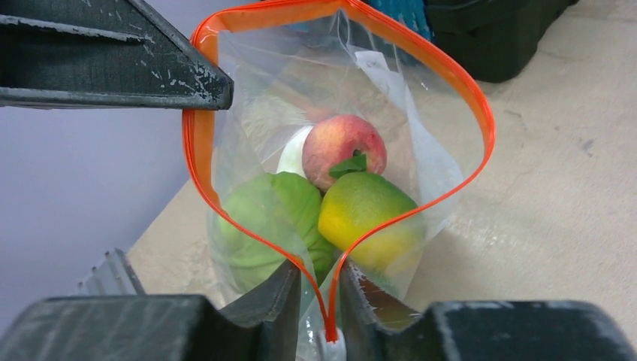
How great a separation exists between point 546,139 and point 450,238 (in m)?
0.12

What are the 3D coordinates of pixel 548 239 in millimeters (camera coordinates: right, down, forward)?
(167, 41, 240)

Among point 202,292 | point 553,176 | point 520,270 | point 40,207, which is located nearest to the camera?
point 520,270

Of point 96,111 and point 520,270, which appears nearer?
point 520,270

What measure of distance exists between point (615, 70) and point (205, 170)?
35.7 centimetres

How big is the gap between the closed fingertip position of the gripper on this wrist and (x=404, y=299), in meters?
0.15

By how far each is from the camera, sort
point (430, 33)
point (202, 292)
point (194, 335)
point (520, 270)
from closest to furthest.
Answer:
1. point (194, 335)
2. point (520, 270)
3. point (430, 33)
4. point (202, 292)

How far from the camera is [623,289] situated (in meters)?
0.20

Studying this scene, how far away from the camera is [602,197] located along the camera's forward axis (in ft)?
0.78

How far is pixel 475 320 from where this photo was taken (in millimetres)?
33

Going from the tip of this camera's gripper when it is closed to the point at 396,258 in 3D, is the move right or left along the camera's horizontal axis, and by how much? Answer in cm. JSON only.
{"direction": "right", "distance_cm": 4.7}

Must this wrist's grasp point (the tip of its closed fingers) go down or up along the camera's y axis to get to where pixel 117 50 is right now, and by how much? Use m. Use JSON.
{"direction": "up", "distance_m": 0.083}

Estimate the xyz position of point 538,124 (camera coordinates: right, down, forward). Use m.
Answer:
(0.195, -0.055, 0.294)

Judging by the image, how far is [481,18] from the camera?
271 millimetres

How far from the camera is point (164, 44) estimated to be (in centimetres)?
11.9

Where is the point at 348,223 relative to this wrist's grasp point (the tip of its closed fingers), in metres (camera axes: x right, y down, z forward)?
(0.017, -0.013, 0.050)

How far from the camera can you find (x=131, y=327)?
0.03 metres

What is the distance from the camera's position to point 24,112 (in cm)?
40.1

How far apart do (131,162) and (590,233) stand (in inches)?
22.08

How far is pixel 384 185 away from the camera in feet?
0.68

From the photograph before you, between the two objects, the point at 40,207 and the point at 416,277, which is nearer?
the point at 416,277

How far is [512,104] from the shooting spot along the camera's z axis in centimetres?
31.9

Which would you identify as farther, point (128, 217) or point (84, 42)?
point (128, 217)

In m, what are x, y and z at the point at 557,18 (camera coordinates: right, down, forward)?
(0.254, -0.181, 0.350)

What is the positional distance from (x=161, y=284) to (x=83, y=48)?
15.24 inches

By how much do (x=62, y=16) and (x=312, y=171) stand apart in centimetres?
17.5

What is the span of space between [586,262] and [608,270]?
12 mm
